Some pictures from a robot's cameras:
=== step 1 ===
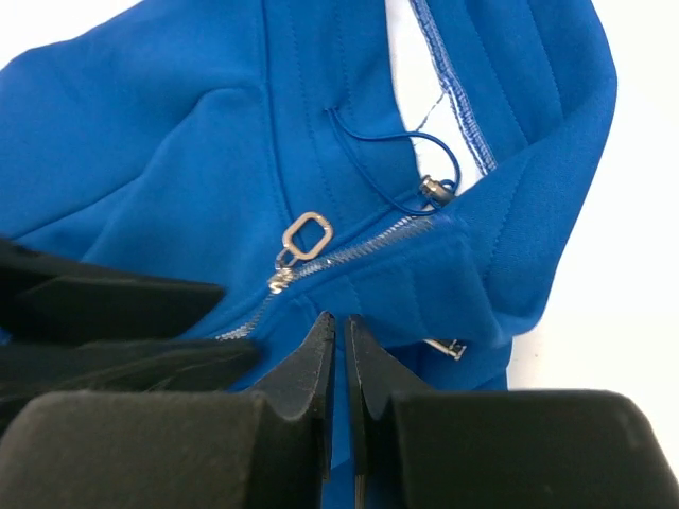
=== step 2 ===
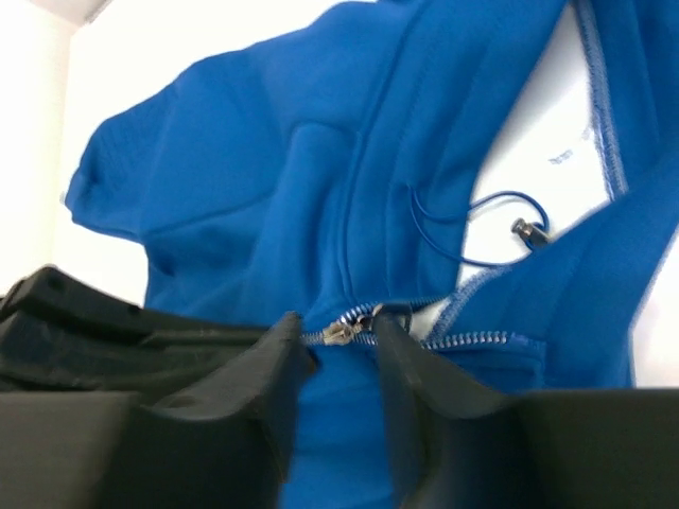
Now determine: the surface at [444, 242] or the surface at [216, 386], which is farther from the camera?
the surface at [444, 242]
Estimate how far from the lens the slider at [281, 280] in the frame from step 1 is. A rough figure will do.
188 mm
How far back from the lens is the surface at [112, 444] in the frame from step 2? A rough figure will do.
37 mm
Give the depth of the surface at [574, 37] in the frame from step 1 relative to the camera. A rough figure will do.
174 mm
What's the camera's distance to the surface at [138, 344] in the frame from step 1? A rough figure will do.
151 mm
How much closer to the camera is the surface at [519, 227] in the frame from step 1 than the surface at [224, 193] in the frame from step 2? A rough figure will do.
187 mm
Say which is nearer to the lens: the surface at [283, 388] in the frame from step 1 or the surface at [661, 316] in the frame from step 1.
the surface at [283, 388] in the frame from step 1
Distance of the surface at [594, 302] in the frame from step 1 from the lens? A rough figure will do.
177 mm
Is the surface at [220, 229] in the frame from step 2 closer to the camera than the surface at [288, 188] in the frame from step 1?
no
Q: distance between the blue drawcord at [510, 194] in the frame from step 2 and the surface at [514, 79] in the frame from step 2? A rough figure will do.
58 mm
